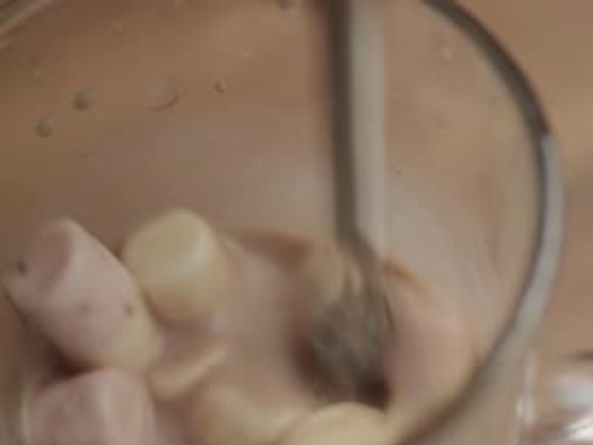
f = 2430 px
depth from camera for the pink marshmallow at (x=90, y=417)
14.8 inches
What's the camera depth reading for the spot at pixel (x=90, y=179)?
16.5 inches
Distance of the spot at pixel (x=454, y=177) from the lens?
15.9 inches
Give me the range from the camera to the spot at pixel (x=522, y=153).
14.6 inches
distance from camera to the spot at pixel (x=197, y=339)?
15.9 inches
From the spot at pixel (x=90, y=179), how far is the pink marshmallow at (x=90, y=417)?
2.2 inches
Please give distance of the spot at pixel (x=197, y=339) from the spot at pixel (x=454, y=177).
2.0 inches
